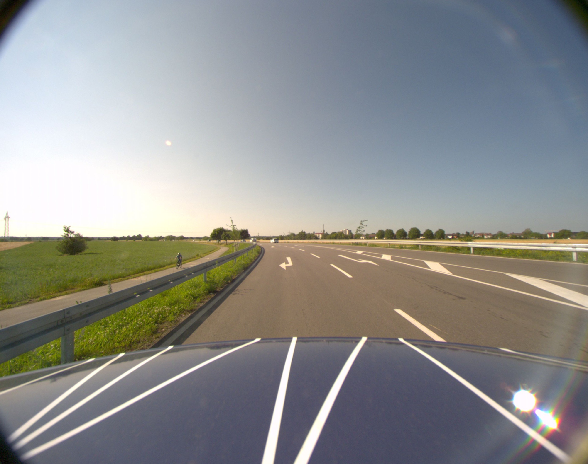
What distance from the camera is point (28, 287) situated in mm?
12370

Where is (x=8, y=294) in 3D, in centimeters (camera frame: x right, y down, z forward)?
(-1321, 278, 950)

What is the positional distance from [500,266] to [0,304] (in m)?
22.1

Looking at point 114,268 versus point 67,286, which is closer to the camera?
point 67,286

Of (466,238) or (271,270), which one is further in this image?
(466,238)

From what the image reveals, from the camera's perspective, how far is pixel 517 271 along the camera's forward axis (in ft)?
25.0

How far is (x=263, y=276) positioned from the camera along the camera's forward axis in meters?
8.44

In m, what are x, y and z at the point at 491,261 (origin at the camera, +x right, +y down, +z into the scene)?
(9.87, 1.37, 10.37)

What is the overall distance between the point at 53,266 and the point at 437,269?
35813mm

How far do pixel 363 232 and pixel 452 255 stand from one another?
2255 centimetres

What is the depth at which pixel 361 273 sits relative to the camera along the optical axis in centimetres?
818

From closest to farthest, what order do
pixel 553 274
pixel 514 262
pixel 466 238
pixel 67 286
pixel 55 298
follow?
pixel 553 274, pixel 514 262, pixel 55 298, pixel 67 286, pixel 466 238

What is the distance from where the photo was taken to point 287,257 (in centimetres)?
1456

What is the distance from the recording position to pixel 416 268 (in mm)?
8968

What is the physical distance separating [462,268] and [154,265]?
26573 millimetres

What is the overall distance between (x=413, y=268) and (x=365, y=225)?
27.5 metres

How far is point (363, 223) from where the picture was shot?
1376 inches

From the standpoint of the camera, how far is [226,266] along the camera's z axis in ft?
32.9

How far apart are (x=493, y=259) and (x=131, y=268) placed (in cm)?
2764

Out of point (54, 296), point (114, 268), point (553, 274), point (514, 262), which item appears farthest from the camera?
point (114, 268)

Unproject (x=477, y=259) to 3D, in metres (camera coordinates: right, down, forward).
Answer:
(9.71, 1.36, 11.01)

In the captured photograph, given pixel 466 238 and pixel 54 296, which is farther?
pixel 466 238

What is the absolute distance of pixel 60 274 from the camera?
52.5ft
